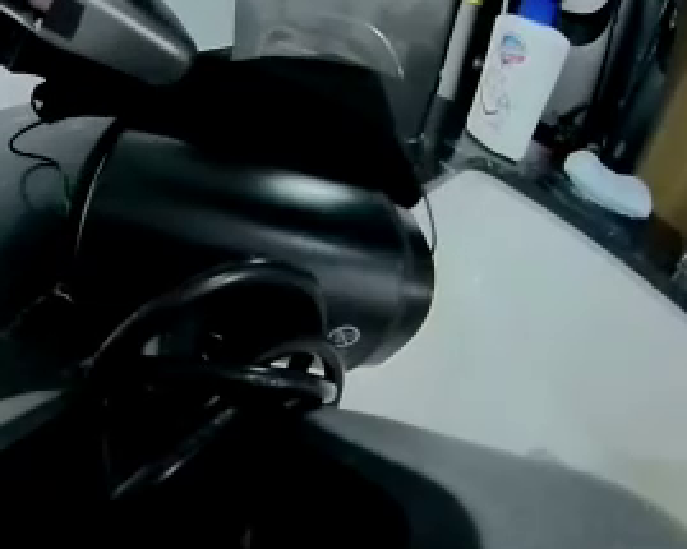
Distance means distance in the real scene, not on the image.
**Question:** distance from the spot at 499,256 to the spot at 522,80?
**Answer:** ~14.9 centimeters

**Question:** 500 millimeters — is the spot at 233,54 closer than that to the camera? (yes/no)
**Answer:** no

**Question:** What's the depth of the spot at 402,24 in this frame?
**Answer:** ~55.7 centimeters

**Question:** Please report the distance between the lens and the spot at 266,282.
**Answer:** ~10.5 centimeters

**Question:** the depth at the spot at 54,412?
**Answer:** ~7.6 centimeters

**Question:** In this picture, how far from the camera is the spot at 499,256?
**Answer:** ~30.6 centimeters

